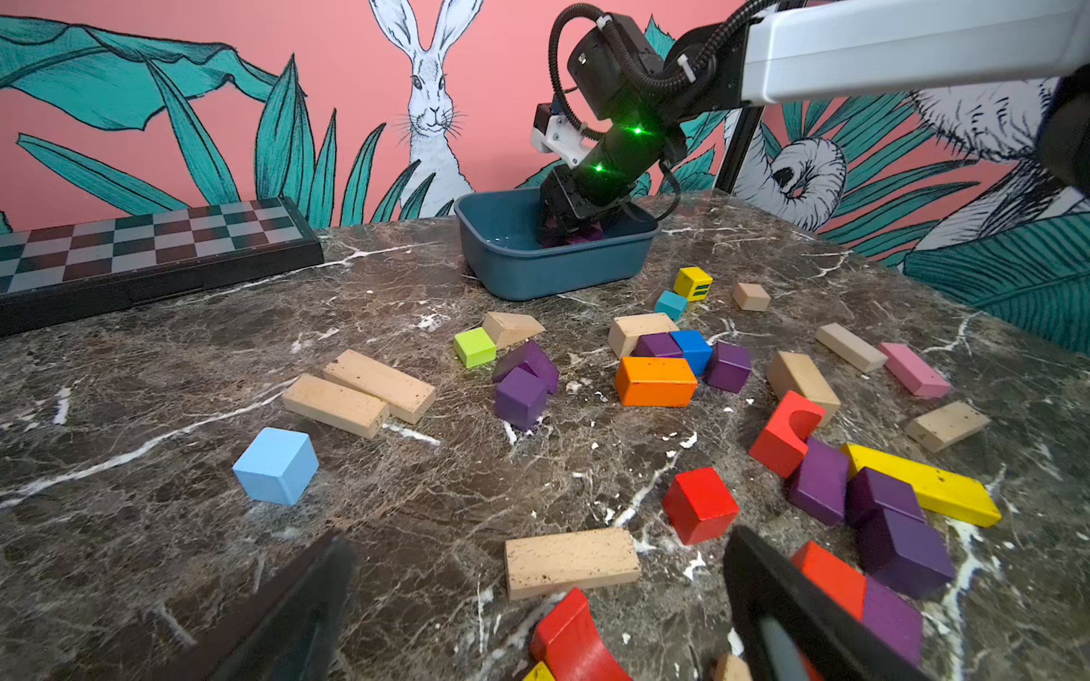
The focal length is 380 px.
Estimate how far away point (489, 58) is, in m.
0.537
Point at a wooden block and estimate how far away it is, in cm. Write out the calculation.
Location: (588, 559)
Edges: (507, 570), (636, 554)
Span in the image = √((636 − 507)² + (570 − 554)²) = 130 px
Physical span ≈ 7.4 cm
Depth = focal length × physical span ÷ span in the image = 380 × 7.4 ÷ 130 = 21.6 cm
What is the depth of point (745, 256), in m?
0.580
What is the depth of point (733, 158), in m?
0.825
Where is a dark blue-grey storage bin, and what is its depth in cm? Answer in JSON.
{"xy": [520, 270], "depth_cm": 40.4}
